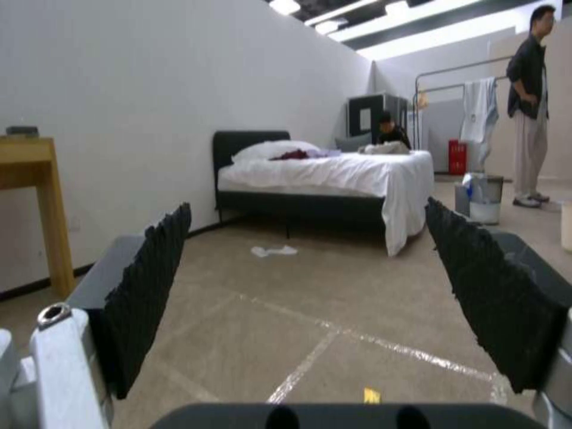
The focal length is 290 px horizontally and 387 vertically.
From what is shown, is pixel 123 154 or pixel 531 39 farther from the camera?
pixel 531 39

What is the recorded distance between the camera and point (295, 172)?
2593 mm

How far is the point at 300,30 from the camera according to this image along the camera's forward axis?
4460 mm

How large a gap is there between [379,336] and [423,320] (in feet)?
0.836

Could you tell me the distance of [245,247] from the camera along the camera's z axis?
254.5 centimetres

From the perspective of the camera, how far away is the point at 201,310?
1598 mm

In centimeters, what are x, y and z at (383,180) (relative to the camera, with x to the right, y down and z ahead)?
(69.6, -18.2, 207.9)

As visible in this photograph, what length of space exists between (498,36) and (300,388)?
6271 mm

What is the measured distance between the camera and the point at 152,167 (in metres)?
2.665

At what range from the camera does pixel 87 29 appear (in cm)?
224.2

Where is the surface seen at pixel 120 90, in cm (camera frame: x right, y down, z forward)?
(-139.9, -78.4, 244.0)

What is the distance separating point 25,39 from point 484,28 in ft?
22.512

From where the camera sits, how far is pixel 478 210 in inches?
103.96

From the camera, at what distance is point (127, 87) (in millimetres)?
2478

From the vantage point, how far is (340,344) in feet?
4.046

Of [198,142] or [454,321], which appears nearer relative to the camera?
[454,321]

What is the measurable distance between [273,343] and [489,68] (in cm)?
587.3

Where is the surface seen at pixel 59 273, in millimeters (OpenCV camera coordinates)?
(-1463, 284, 1859)

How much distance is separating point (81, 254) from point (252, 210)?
1460 mm

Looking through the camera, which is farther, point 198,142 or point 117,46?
point 198,142

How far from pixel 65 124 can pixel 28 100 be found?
0.225 metres

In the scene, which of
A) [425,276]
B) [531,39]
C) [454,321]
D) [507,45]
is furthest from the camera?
[507,45]

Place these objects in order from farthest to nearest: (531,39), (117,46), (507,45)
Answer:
(507,45), (531,39), (117,46)
